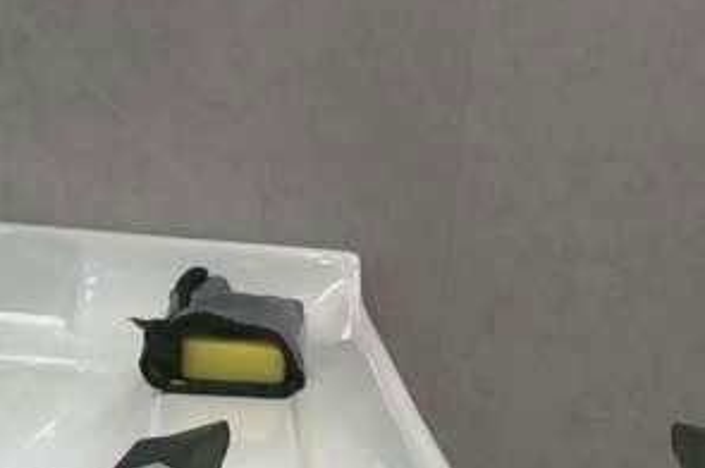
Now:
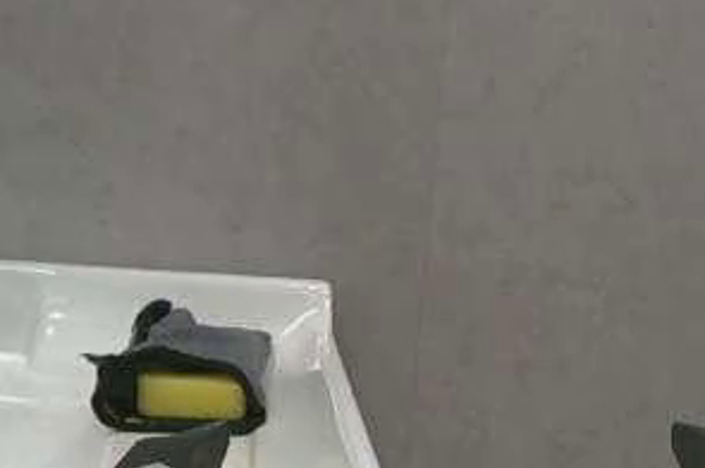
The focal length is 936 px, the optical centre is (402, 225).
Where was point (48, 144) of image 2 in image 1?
[88, 114]
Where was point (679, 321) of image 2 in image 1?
[694, 297]
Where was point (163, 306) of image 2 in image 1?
[200, 274]
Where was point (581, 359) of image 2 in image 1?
[599, 332]
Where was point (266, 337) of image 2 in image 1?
[299, 306]
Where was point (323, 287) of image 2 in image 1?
[351, 258]
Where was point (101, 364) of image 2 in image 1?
[147, 327]
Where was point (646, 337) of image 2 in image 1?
[661, 312]
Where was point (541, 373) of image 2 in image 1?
[559, 345]
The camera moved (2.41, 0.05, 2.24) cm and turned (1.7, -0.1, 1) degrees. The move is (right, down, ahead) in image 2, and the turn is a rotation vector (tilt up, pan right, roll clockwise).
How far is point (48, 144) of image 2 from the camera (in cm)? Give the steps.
Match in image 1: (88, 114)
Lens distortion: small
Corrected for the turn = (88, 114) rotated by (-1.7, 0.1, -1) degrees = (89, 148)
Shift in x = 89 - 48 = 41 px
Pixels from centre = 89 - 402 = -313 px
Depth = (focal length × move right - pixels from centre × move ahead) / shift = (936 × 2.41 - (-313) × 2.24) / 41 = (2255.76 - (-701.12)) / 41 = 2956.88 / 41 = 72.1 cm
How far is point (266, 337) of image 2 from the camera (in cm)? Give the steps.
Match in image 1: (299, 306)
Lens distortion: small
Corrected for the turn = (299, 306) rotated by (-1.7, 0.1, -1) degrees = (302, 336)
Shift in x = 302 - 266 = 36 px
Pixels from centre = 302 - 402 = -100 px
Depth = (focal length × move right - pixels from centre × move ahead) / shift = (936 × 2.41 - (-100) × 2.24) / 36 = (2255.76 - (-224)) / 36 = 2479.76 / 36 = 68.9 cm
